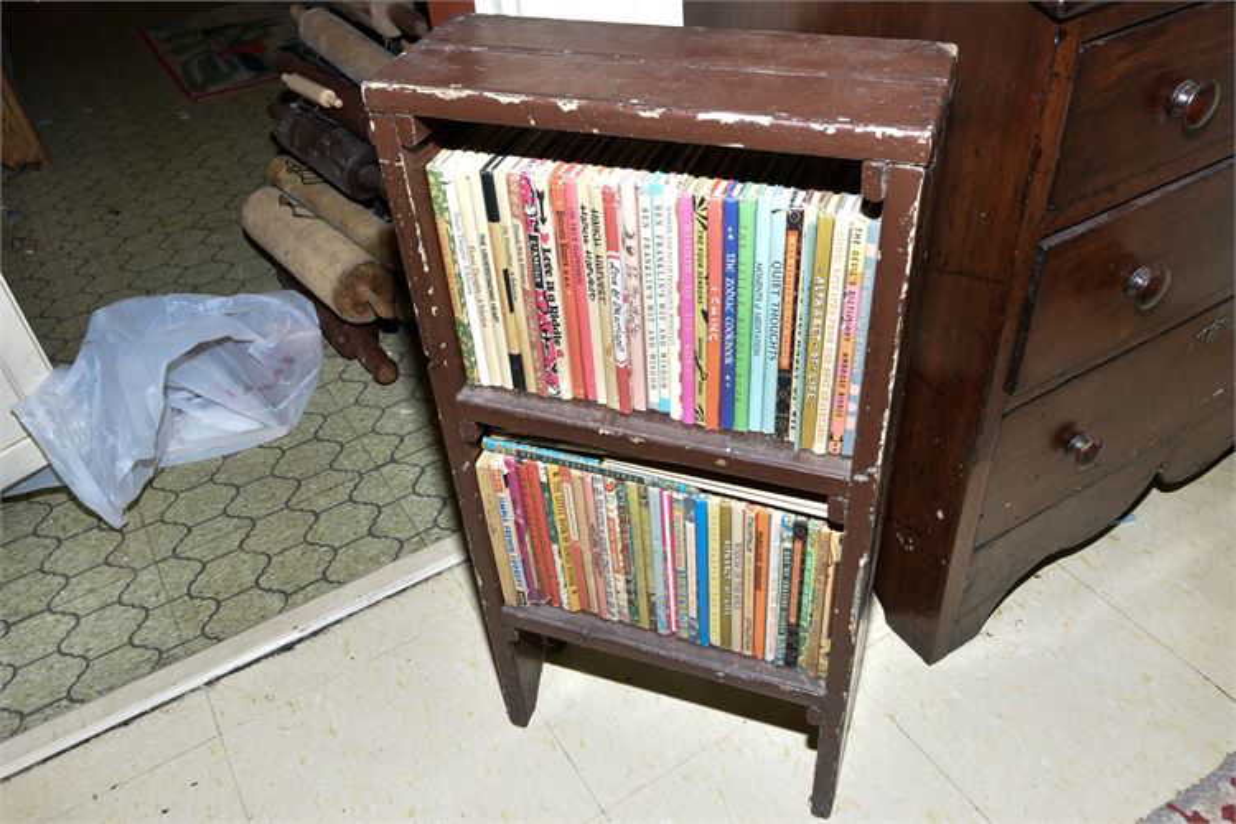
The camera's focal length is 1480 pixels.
closer: the wooden rolling pin at pixel [322, 257] or the row of books at pixel [661, 285] ... the row of books
viewer distance to the crumpled plastic bag at pixel [170, 391] ... 1.93 m
the lower shelf of books at pixel [668, 653] camera depth ... 1.38 m
distance from camera to the wooden bookshelf at pixel [674, 107] ... 1.07 m
the surface at [1040, 633] distance from lens ... 1.59 m
